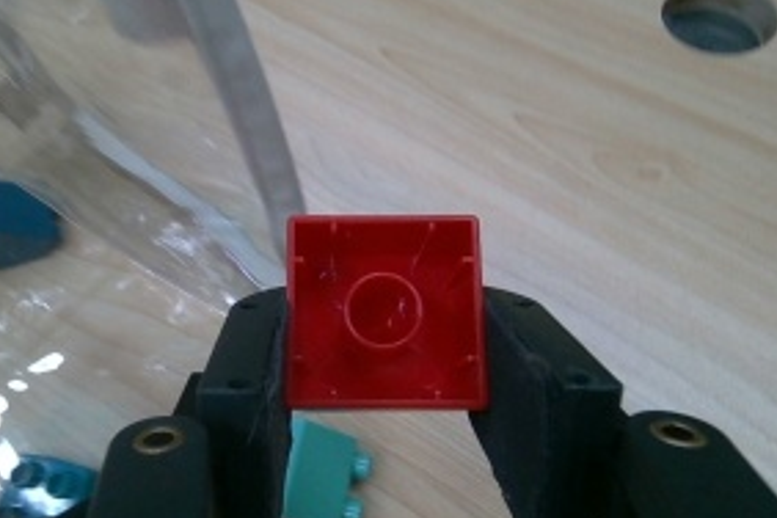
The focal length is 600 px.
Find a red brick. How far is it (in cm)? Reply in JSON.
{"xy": [381, 315], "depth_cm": 10.1}
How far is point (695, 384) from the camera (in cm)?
21.1
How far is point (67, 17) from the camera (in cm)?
33.7
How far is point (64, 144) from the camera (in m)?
0.30
